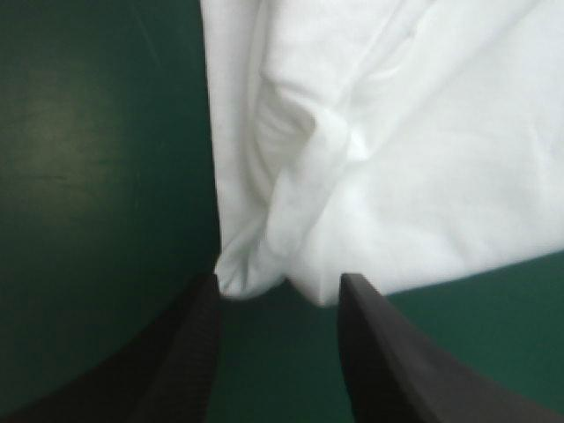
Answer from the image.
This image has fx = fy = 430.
Input: In the image, to point at the T-shirt seen at [379, 132], up or down for the end effector?
Output: Up.
Input: What side-to-side motion aligns the claw with the T-shirt seen at [379, 132]? Give it in inches.
Output: 1.2 inches right.
Input: How far forward is the T-shirt seen at [379, 132], measured from the fingertips along where the gripper points? Give it in inches.
Output: 1.3 inches.
